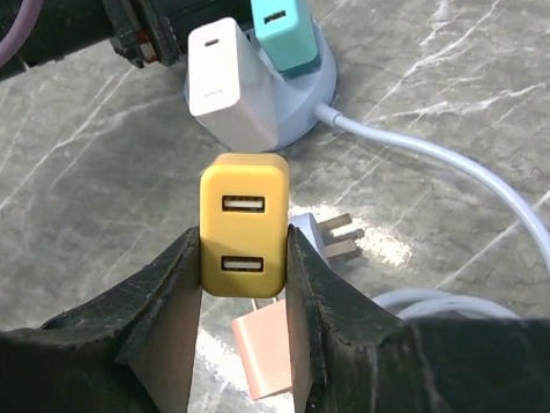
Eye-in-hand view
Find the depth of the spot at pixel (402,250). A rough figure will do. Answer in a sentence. The depth is 0.26m.
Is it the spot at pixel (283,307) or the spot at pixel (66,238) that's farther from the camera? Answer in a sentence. It would be the spot at pixel (66,238).
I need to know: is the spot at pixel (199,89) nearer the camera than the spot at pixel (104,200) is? yes
